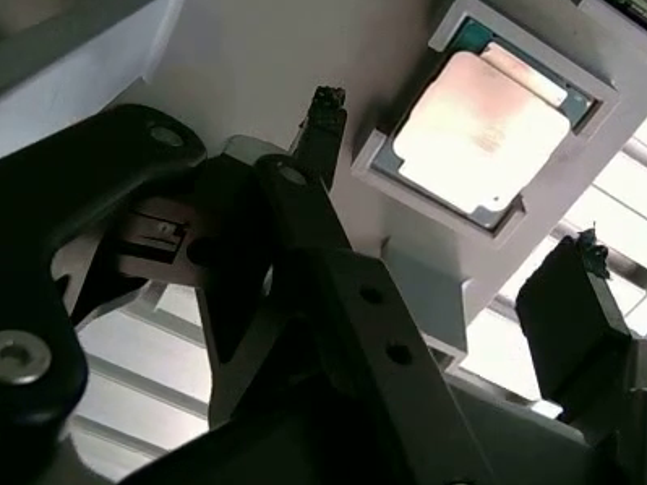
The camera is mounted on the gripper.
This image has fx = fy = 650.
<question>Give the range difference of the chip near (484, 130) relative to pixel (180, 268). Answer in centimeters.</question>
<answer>8.4</answer>
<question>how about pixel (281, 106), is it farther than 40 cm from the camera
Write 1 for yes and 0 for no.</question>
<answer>0</answer>
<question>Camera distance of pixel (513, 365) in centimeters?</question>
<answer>26.8</answer>
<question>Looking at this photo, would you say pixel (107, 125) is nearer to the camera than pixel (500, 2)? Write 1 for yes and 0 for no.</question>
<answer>1</answer>
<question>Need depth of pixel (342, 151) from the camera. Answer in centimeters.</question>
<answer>21.7</answer>
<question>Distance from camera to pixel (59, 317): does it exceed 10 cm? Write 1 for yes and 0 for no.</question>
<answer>0</answer>
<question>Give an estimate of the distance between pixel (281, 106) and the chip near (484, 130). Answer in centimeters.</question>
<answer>6.6</answer>
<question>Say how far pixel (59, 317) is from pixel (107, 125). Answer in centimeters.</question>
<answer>4.1</answer>
